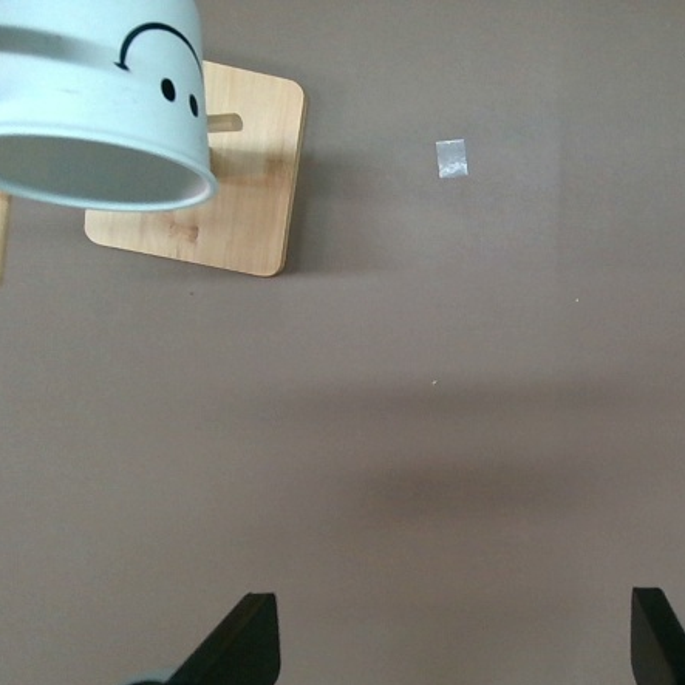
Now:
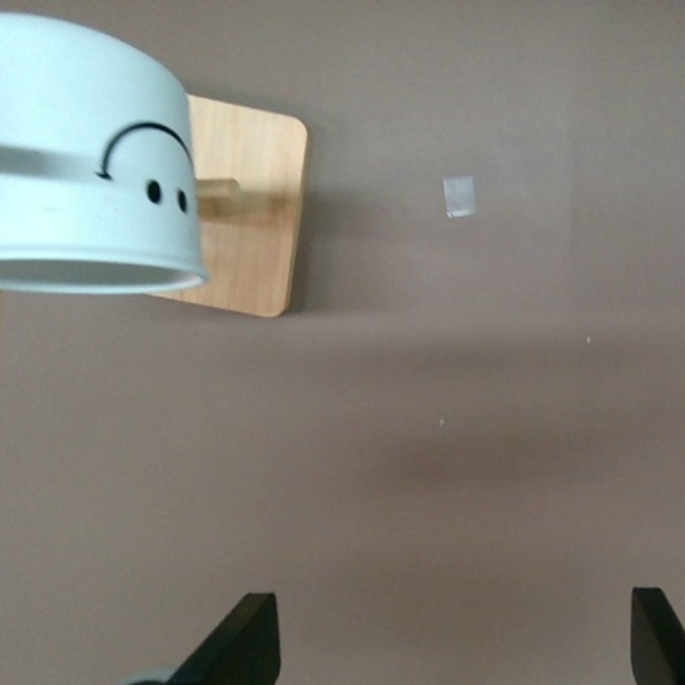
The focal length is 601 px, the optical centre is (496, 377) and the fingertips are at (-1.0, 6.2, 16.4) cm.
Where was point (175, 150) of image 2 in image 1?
[188, 57]
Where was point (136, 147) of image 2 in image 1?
[153, 45]
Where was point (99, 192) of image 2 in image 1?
[117, 81]
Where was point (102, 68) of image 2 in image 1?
out of view
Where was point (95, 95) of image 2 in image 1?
out of view
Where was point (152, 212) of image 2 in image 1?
[166, 108]
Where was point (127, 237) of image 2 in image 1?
[142, 126]
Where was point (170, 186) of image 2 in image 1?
[183, 88]
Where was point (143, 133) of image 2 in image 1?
[160, 34]
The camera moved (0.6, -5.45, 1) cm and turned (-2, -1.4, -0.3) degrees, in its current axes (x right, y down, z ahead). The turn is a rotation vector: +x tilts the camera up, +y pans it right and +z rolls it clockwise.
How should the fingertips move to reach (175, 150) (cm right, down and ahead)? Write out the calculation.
Match in image 1: (188, 57)
Lens distortion: small
Corrected for the turn = (188, 57) rotated by (2, 1.4, 0.3) degrees = (202, 32)
Parallax in y = 32 − 150 = -118 px
Pixels from centre = 32 − 377 = -345 px
Depth = (focal length × move down − pixels from centre × move ahead) ÷ parallax = (601 × (-5.45) − (-345) × 1) ÷ (-118) = (-3275.45 − (-345)) ÷ (-118) = -2930.45 ÷ (-118) = 24.8 cm
Right of the camera ≈ -13.4 cm
Down from the camera ≈ -9.5 cm
From the fingertips = (right, down, depth) − fingertips = (-13.4, -9.5, 24.8) − (-1.0, 6.2, 16.4) = (-12.4, -15.7, 8.4) cm
Is that point where the fingertips would close? no
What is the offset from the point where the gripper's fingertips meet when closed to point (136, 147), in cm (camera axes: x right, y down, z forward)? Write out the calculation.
Match in image 1: (153, 45)
Lens distortion: small
Corrected for the turn = (153, 45) rotated by (2, 1.4, 0.3) degrees = (167, 20)
Parallax in y = 20 − 147 = -127 px
Pixels from centre = 20 − 377 = -357 px
Depth = (focal length × move down − pixels from centre × move ahead) ÷ parallax = (601 × (-5.45) − (-357) × 1) ÷ (-127) = (-3275.45 − (-357)) ÷ (-127) = -2918.45 ÷ (-127) = 23.0 cm
Right of the camera ≈ -13.9 cm
Down from the camera ≈ -8.9 cm
From the fingertips = (right, down, depth) − fingertips = (-13.9, -8.9, 23.0) − (-1.0, 6.2, 16.4) = (-12.9, -15.1, 6.6) cm
Is that point where the fingertips would close? no
